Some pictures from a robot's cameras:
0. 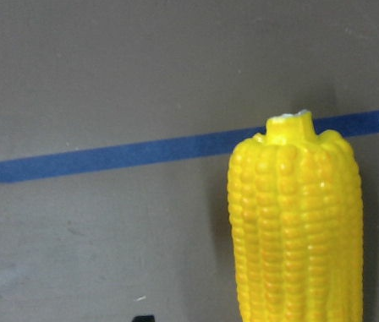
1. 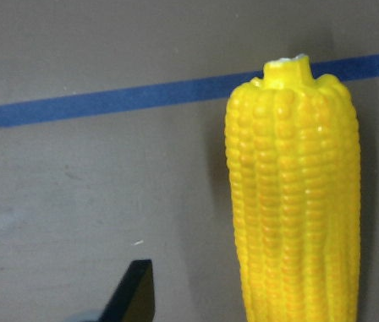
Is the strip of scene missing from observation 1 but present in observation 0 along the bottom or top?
Top.
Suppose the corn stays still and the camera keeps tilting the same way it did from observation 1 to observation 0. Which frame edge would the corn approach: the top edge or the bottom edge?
The bottom edge.
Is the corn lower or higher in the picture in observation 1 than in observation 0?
Higher.
